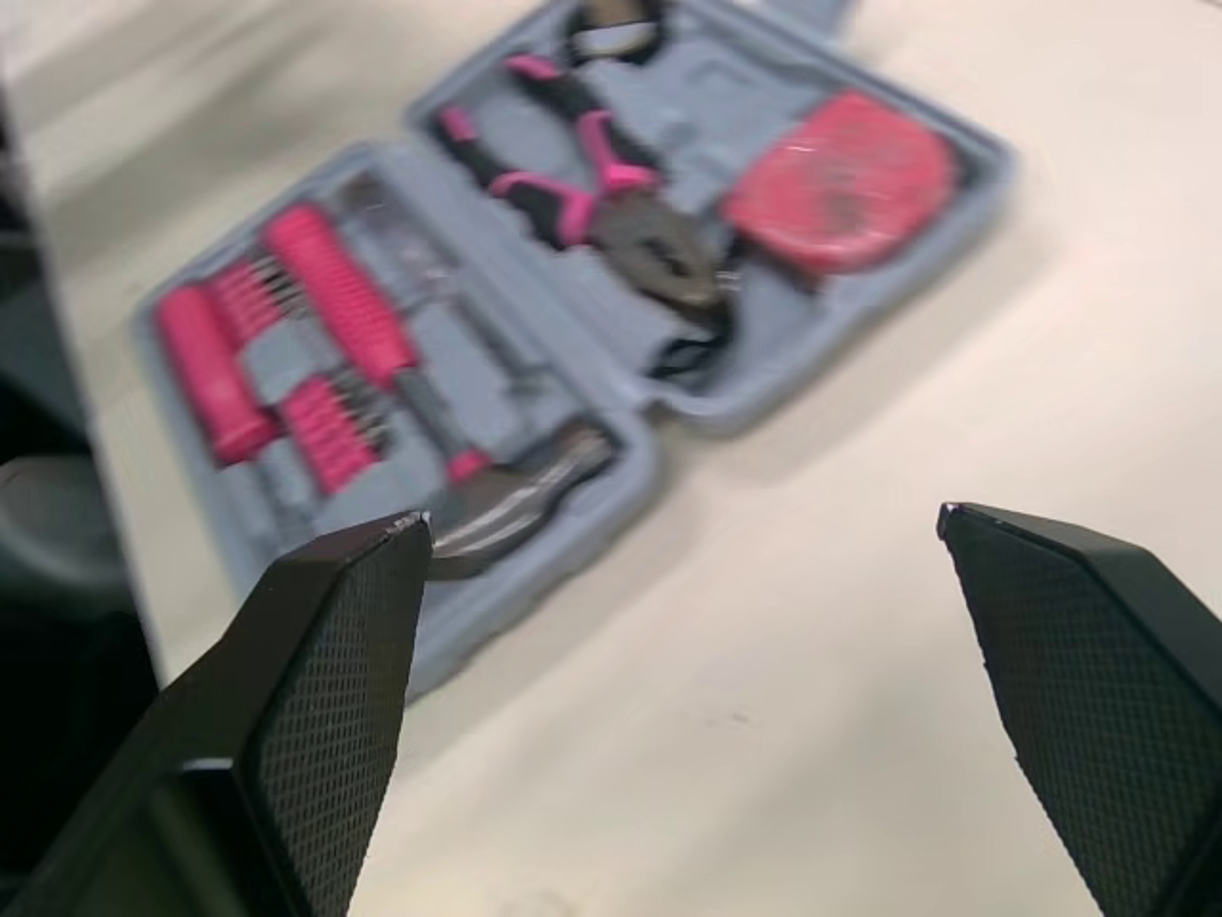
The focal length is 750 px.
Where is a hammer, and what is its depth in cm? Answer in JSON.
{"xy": [506, 507], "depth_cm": 20.7}
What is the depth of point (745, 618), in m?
0.186
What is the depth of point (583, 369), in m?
0.219
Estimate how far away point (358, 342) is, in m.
0.247
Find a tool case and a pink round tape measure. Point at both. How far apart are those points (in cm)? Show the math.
Tool case: pixel (548, 342), depth ≈ 22.5 cm
Pink round tape measure: pixel (860, 176), depth ≈ 21.8 cm
Difference across the image ≈ 10.3 cm
Depth difference = 22.5 - 21.8 = 0.7 cm
Distance = √(difference across the image² + depth difference²) = √(10.3² + 0.7²) = 10.3 cm
